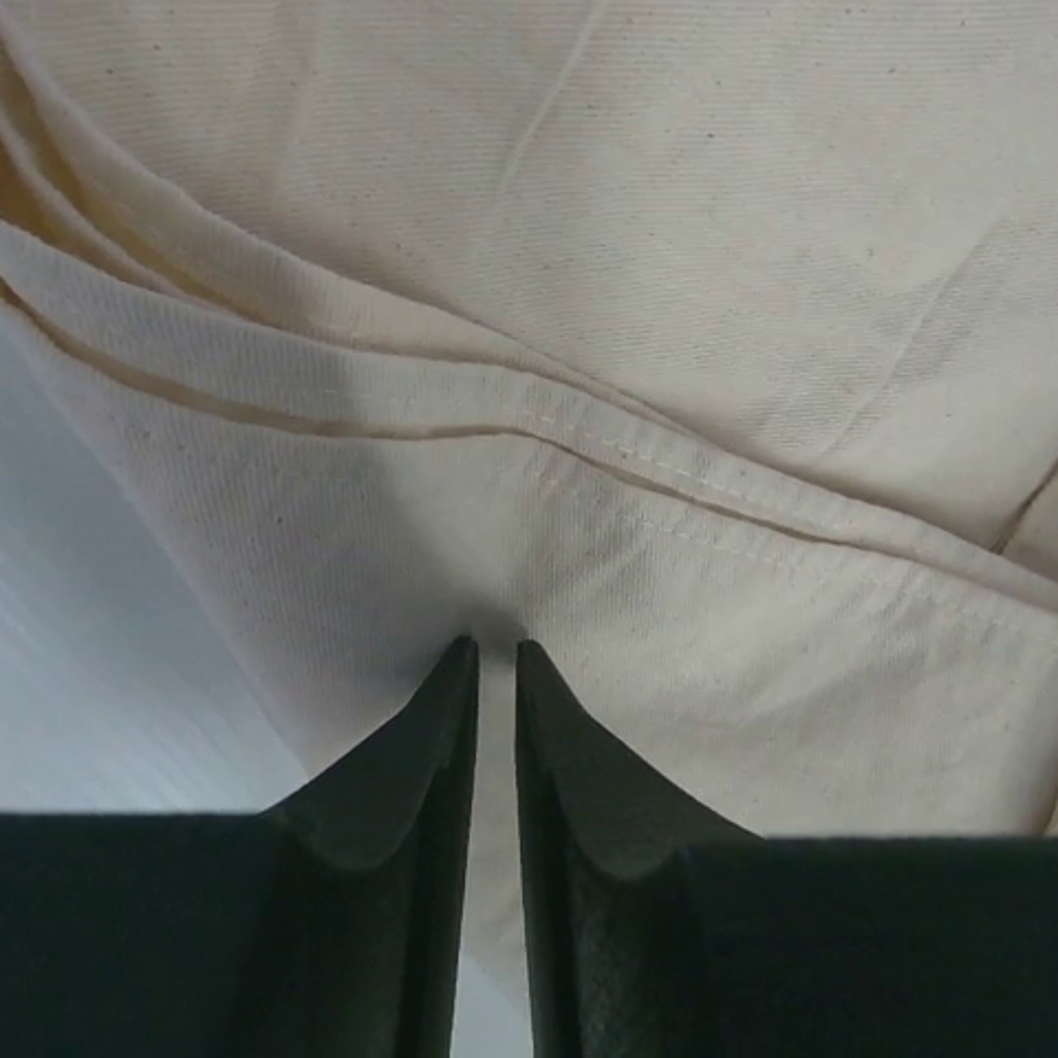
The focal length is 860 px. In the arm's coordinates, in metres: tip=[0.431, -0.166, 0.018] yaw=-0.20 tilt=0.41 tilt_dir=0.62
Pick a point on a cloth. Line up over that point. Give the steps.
Cloth: pixel (721, 351)
Spot straight below the gripper: (487, 639)
Error right in the image ≈ 0.037 m
Error up in the image ≈ 0.050 m
Image right, in the arm's axes = (cos(yaw), sin(yaw)) = (cos(-0.20), sin(-0.20)) = (0.980, -0.199)
Image up, in the arm's axes = (-sin(yaw), cos(yaw)) = (0.199, 0.980)
Move = error right * image right + error up * image up = 0.037 * (0.980, -0.199) + 0.050 * (0.199, 0.980) = (0.046, 0.042) m
Goal = tip + move = (0.431, -0.166) + (0.046, 0.042) = (0.477, -0.124) m
Distance to move = sqrt(0.046^2 + 0.042^2) = 0.062 m
Lined up before the move (within 0.02 m)? 0.062 >= 0.02, so no
